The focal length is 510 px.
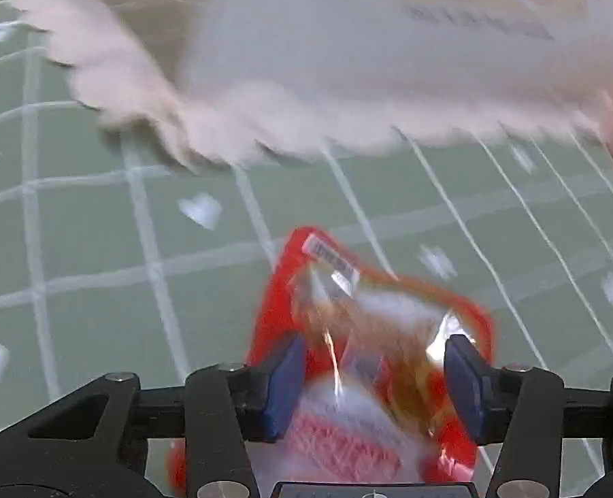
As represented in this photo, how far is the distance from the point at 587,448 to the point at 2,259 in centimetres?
26.1

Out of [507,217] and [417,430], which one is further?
[507,217]

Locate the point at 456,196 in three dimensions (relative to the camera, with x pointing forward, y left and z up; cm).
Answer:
(25.6, -7.8, 2.7)

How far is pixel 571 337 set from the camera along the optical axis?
22.3cm

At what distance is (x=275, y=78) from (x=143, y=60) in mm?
72

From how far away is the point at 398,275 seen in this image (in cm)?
22.1

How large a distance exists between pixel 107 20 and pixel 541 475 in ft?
0.963

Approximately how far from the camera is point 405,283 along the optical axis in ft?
0.706

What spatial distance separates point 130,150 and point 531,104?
258mm

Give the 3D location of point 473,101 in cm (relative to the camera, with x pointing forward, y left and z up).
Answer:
(29.5, -10.3, 9.2)

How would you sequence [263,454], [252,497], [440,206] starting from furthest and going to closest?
[440,206] → [263,454] → [252,497]

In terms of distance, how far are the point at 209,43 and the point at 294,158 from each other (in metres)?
0.070

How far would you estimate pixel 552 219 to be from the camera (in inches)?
10.43

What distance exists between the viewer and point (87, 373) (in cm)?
16.5

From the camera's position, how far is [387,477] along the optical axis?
0.506ft

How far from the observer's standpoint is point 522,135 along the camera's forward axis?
0.302 m

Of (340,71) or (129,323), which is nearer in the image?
(129,323)

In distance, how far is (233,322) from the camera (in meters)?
0.190

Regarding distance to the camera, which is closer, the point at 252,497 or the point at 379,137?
the point at 252,497

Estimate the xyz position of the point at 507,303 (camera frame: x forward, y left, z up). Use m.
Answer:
(0.226, -0.094, -0.026)

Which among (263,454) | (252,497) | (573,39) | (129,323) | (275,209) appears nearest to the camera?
(252,497)

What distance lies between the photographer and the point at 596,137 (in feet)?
1.083

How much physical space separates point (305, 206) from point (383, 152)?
0.196 ft
